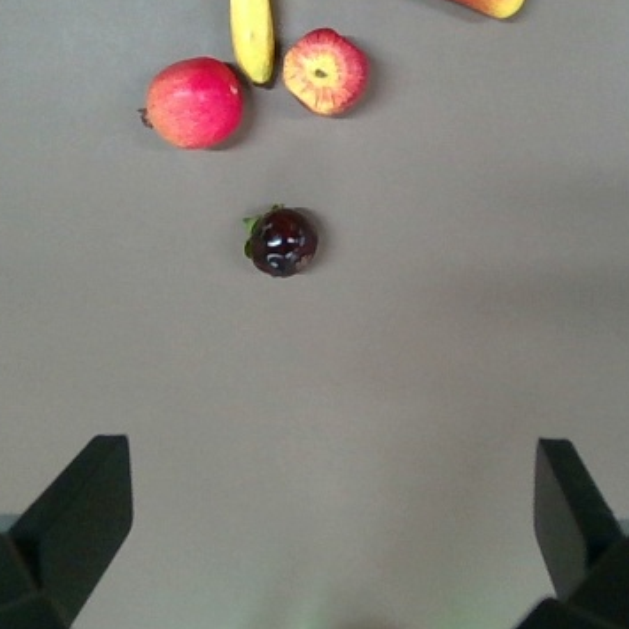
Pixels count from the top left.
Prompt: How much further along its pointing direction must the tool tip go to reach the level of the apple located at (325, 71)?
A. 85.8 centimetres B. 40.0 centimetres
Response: B

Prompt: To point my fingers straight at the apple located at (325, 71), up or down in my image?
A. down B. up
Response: B

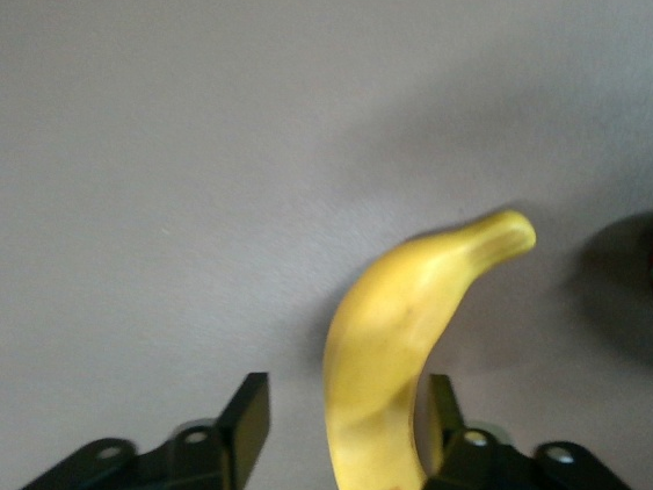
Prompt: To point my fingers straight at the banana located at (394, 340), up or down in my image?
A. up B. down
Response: A

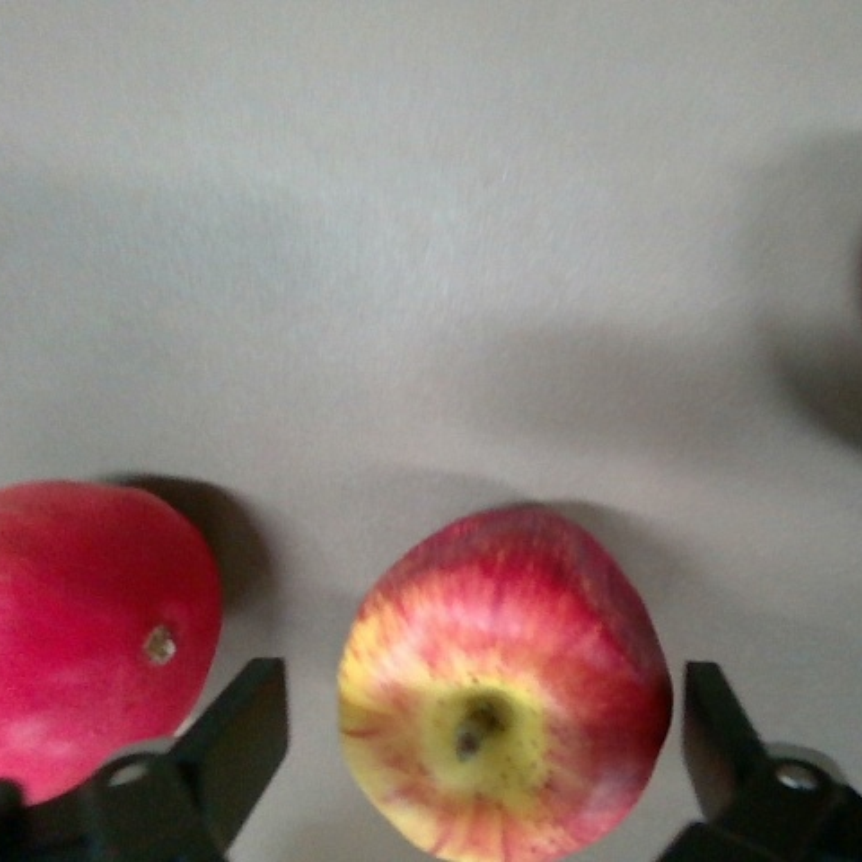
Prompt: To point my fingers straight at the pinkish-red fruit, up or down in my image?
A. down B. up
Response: B

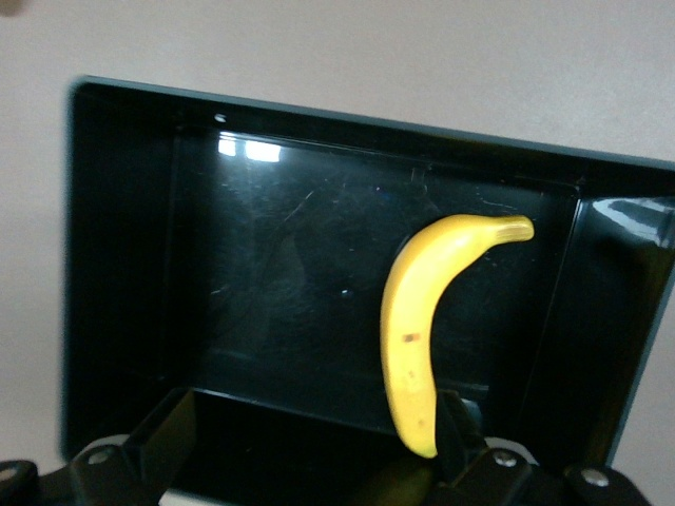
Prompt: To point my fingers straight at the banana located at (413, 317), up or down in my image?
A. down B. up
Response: B

